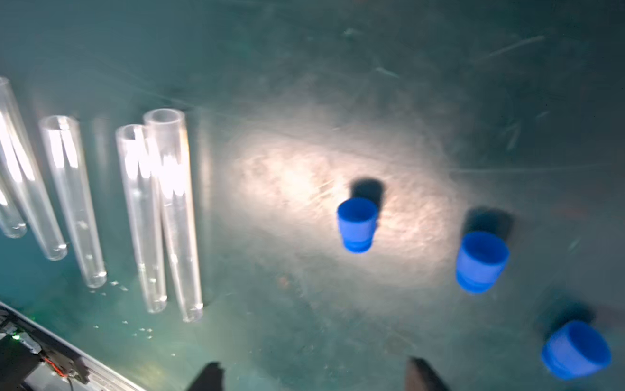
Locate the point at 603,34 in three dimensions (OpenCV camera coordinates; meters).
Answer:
(0.075, -0.039, 0.084)

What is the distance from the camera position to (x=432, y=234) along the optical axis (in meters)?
0.130

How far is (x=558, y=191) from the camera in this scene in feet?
0.345

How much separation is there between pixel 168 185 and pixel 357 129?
11.0cm

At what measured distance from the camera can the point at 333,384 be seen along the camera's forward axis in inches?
8.43

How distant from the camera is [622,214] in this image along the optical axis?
0.101 meters

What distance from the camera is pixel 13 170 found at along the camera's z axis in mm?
232

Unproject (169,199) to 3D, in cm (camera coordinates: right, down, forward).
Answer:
(-8.1, 0.2, 18.0)

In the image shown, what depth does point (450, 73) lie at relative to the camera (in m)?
0.101

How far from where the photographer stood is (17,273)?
0.365 metres

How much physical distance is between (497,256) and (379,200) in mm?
46

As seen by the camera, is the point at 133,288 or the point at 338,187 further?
the point at 133,288

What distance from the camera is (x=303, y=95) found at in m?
0.123

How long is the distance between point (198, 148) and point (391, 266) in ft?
0.351

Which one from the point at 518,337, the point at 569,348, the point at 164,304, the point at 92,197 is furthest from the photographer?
the point at 164,304

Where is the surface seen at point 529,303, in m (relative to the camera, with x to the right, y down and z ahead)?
(0.087, 0.041, 0.129)

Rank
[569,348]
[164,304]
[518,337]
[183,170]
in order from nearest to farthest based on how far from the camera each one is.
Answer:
[569,348] < [518,337] < [183,170] < [164,304]

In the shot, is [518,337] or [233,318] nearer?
[518,337]

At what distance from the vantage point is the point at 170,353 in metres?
0.300

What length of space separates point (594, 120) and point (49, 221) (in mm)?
344

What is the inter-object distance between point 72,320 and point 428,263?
41.9 cm

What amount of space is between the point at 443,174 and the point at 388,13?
0.054 meters
